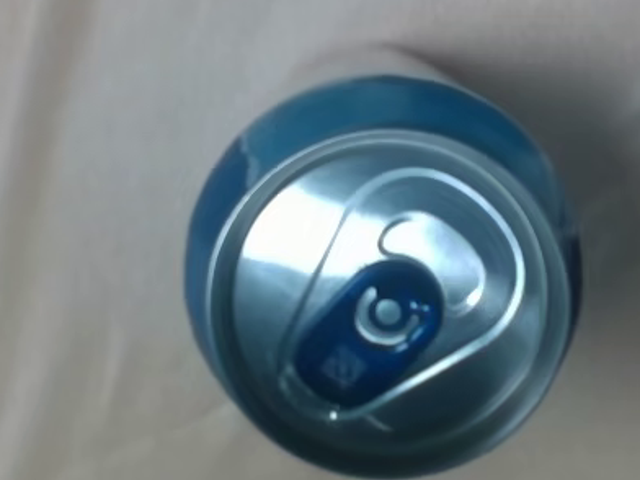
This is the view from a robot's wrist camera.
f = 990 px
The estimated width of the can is 0.064m.
